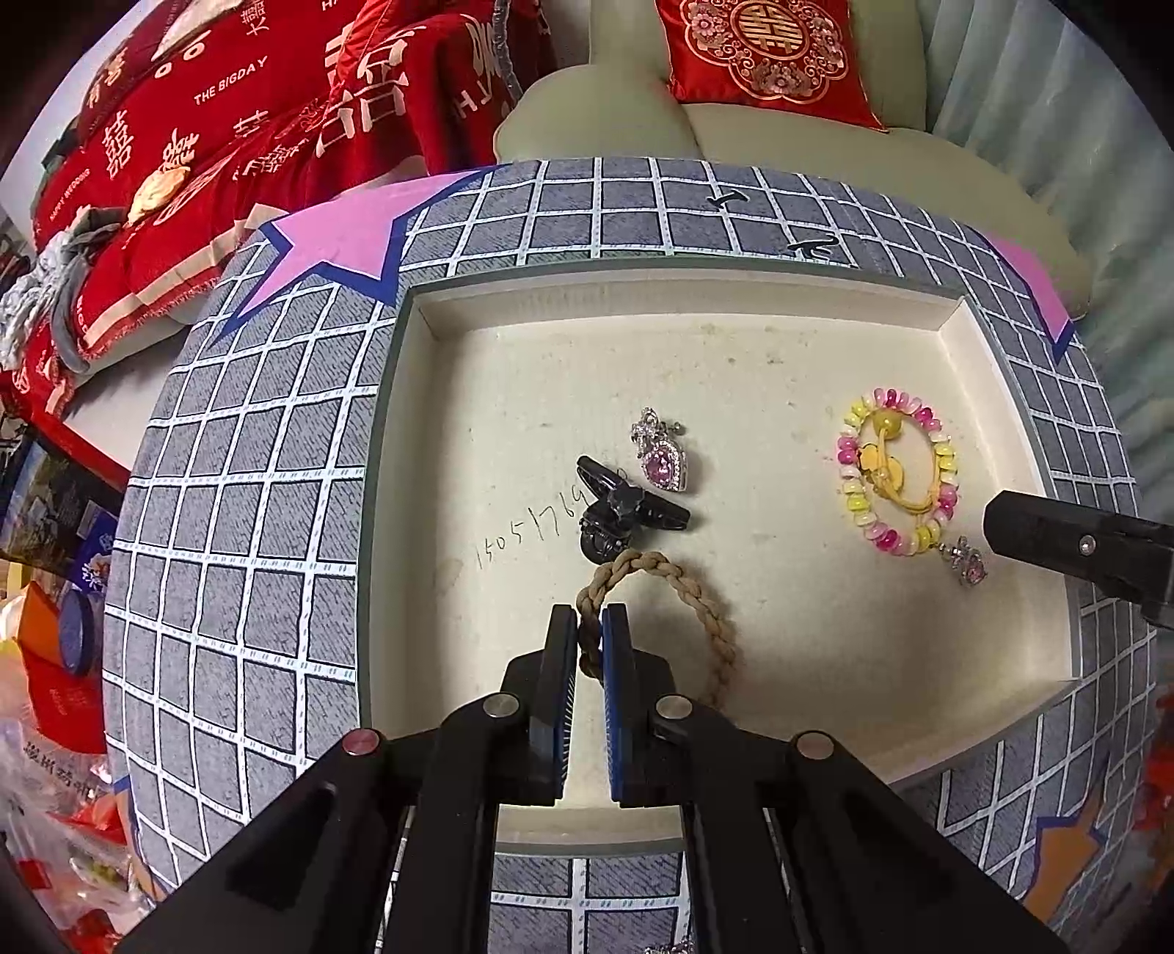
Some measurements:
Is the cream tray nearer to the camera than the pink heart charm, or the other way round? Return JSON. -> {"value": "pink heart charm"}
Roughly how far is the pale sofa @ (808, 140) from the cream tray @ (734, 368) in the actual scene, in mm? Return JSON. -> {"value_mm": 610}
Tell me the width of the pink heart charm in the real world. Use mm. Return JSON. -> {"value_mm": 17}
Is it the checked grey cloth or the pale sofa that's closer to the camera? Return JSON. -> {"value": "checked grey cloth"}
